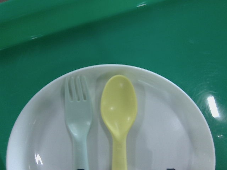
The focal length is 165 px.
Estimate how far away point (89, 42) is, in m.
0.16
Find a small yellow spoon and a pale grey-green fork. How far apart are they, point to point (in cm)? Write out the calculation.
Small yellow spoon: at (119, 105), depth ≈ 15.3 cm
Pale grey-green fork: at (79, 113), depth ≈ 15.6 cm
Offset in the image plane ≈ 3.9 cm
Depth offset = 15.6 − 15.3 = 0.3 cm
Straight-line distance = √(offset in the image plane² + depth offset²) = √(3.9² + 0.3²) = 3.9 cm
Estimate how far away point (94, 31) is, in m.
0.16
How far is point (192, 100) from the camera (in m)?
0.15
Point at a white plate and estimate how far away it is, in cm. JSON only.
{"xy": [167, 123], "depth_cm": 15.9}
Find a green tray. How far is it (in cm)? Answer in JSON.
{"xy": [160, 42], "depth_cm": 16.4}
